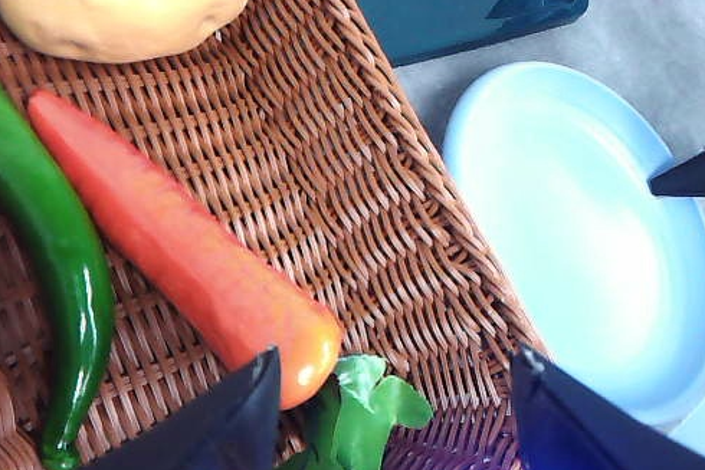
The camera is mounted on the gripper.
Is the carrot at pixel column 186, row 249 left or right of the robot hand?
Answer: Left
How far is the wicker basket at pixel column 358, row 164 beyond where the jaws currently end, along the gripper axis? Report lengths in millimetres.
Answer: Approx. 162 mm
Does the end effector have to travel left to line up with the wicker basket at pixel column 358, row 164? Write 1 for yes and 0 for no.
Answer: 1
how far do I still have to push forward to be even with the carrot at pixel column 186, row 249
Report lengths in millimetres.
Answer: Approx. 102 mm
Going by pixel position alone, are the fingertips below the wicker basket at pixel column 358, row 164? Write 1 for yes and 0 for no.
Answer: 1
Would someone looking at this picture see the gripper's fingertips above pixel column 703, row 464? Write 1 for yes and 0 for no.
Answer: 1
